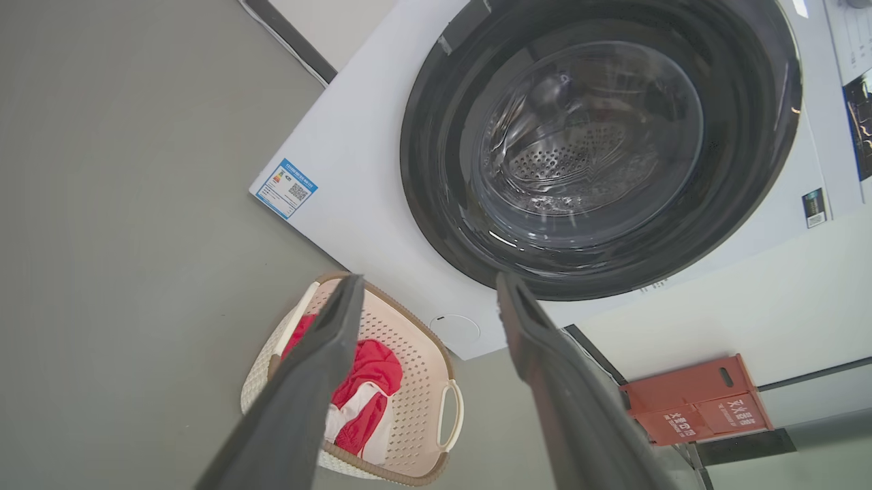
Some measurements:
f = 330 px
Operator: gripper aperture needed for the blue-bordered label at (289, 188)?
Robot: Maybe 0.078 m.
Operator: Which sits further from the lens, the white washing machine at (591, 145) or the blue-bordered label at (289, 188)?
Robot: The blue-bordered label sits farther back.
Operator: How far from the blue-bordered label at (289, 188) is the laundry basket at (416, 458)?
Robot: About 0.537 m.
